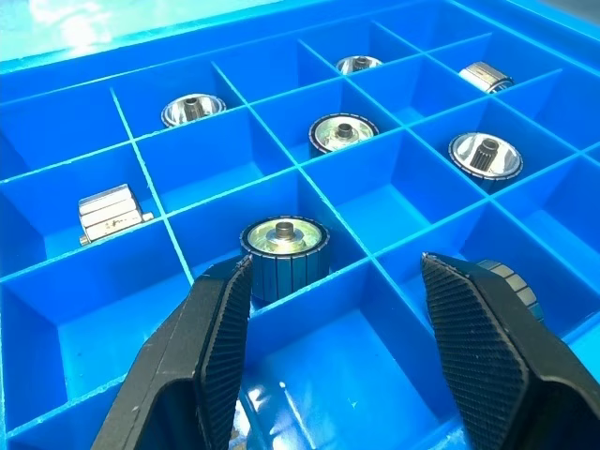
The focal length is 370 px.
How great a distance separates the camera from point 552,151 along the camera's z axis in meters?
0.159

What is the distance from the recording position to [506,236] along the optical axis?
133 millimetres

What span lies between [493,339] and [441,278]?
0.025 m

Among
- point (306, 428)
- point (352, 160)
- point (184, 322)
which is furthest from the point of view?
point (352, 160)

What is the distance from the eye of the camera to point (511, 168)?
0.521ft

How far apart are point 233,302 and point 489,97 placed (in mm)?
161

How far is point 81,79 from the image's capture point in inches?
6.75

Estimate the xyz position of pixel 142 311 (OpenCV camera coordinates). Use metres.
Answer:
(-0.059, 0.034, 0.144)

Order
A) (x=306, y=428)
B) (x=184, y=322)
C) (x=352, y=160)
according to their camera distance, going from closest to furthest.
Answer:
1. (x=184, y=322)
2. (x=306, y=428)
3. (x=352, y=160)

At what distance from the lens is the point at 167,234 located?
5.33 inches

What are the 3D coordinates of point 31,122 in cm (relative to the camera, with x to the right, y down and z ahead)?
(-12.4, -4.8, 17.2)

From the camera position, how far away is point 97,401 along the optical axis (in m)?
0.086

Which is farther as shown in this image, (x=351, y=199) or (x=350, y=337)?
(x=351, y=199)

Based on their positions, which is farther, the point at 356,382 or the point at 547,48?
the point at 547,48

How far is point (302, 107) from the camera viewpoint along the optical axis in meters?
0.188

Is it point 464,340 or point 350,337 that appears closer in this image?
point 464,340

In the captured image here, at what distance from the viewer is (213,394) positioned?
65 mm

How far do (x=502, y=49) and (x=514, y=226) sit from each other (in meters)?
0.128

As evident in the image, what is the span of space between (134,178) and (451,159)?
144 millimetres

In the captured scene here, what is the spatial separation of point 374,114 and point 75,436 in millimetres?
166

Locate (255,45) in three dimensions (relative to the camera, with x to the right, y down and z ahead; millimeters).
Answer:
(-22, -99, 203)

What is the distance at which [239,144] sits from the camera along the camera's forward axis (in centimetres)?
18.3

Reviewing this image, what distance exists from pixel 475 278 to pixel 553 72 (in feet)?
0.519
